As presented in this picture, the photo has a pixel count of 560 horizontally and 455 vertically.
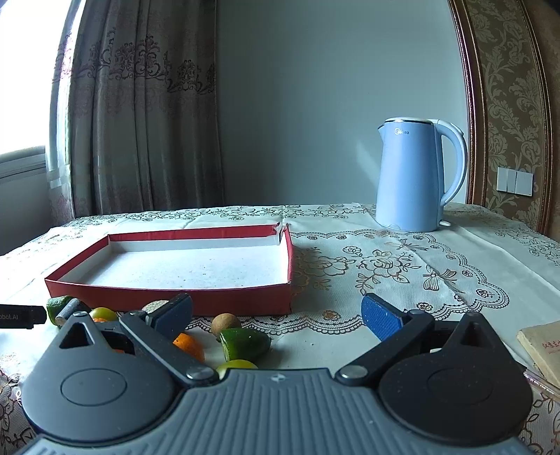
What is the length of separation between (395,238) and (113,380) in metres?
0.47

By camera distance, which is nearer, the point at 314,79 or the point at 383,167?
the point at 383,167

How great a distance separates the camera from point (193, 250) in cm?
40.7

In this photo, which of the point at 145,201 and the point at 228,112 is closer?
the point at 145,201

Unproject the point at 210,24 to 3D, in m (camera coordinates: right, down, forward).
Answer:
(-0.394, -1.224, 1.135)

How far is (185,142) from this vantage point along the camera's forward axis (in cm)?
120.7

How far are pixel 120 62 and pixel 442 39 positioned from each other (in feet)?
4.30

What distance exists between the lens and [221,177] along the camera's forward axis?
55.50 inches

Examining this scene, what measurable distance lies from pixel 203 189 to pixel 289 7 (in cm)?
109.7

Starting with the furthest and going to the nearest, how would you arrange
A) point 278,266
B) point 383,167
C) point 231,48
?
1. point 231,48
2. point 383,167
3. point 278,266

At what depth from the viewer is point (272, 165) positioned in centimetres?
126.0

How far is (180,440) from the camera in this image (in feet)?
0.11

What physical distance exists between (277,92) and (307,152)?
34.3 cm

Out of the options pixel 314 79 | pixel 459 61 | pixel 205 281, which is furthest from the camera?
pixel 314 79

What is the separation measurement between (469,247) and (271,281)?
13.84 inches

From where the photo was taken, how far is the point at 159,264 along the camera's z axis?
1.191 feet

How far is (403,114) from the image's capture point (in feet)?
2.96

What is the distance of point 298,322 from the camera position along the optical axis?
235mm

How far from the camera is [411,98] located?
865 mm

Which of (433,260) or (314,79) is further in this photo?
(314,79)

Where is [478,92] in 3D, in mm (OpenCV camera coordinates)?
(740, -519, 645)

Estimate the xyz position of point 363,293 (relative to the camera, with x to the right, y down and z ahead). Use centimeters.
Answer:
(9.7, 6.8, 28.1)

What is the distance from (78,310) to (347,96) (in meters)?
1.16
